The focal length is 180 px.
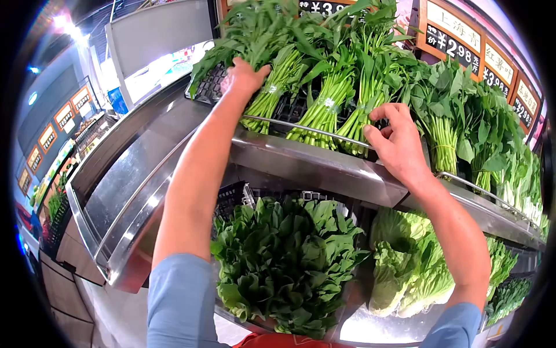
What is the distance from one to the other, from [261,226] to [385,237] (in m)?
0.374

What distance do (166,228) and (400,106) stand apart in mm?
369

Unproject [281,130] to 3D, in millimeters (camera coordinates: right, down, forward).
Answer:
(-7, -98, 378)

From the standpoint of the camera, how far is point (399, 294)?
0.326 m

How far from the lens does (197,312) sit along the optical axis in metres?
0.118

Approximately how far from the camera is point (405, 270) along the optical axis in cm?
32.2

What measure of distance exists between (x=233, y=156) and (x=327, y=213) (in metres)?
0.296

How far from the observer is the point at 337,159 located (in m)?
0.281

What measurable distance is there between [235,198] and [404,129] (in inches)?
19.94

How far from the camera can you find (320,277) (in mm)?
359

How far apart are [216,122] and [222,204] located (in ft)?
1.222

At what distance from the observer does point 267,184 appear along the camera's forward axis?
721 millimetres

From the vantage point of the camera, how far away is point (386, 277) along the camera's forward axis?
0.350 metres

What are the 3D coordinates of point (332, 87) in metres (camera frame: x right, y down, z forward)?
(0.089, -0.165, 0.299)

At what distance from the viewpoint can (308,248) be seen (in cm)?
40.8

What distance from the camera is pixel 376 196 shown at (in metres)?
0.285

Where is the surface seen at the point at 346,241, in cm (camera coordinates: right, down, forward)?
(16.3, 17.5, 43.0)
